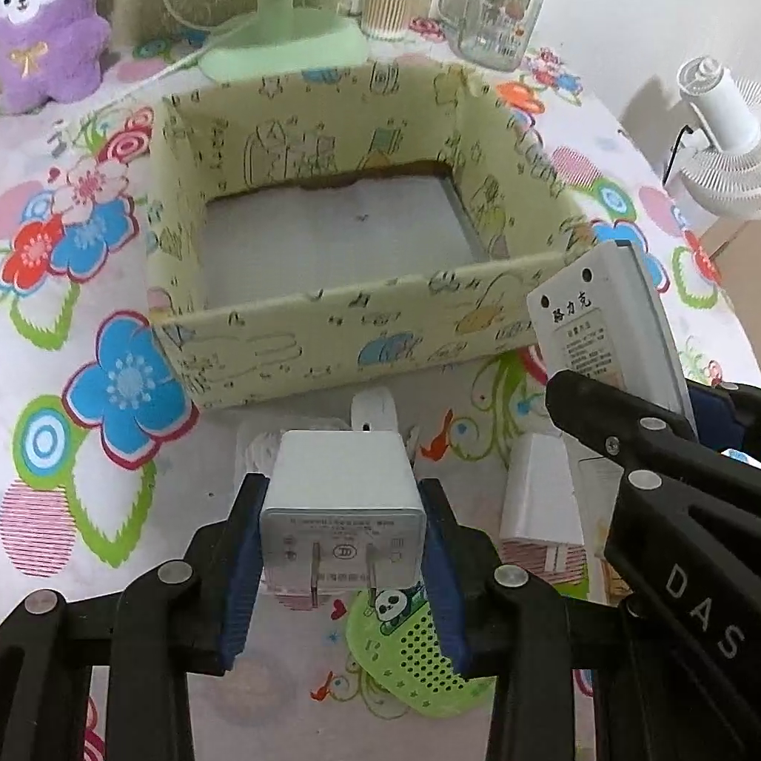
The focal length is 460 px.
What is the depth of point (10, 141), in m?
0.329
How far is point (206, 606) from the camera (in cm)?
7.2
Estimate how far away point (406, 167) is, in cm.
30.3
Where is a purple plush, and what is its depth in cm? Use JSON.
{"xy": [51, 35], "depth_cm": 27.8}
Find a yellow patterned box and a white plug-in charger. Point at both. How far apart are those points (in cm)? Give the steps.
Yellow patterned box: pixel (236, 138), depth ≈ 23.7 cm
White plug-in charger: pixel (343, 523), depth ≈ 10.1 cm
Gap across the image ≈ 18.1 cm
Depth gap = 23.7 - 10.1 = 13.6 cm
Distance = sqrt(gap across the image^2 + depth gap^2) = sqrt(18.1^2 + 13.6^2) = 22.6 cm
